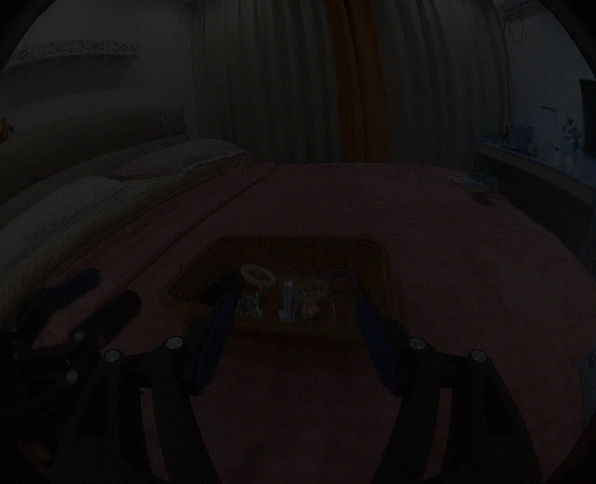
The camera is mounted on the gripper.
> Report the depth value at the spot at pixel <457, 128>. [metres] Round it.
1.47 m
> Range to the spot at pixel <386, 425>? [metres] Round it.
0.15 m
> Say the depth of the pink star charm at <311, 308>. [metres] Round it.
0.27 m
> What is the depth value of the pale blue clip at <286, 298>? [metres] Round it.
0.29 m
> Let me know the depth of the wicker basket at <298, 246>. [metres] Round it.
0.37 m
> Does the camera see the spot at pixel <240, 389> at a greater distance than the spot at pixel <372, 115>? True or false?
false
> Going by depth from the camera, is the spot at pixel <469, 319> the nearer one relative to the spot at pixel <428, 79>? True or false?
true
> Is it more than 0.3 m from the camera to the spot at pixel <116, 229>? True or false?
true
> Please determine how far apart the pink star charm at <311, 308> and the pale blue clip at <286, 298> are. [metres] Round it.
0.04 m
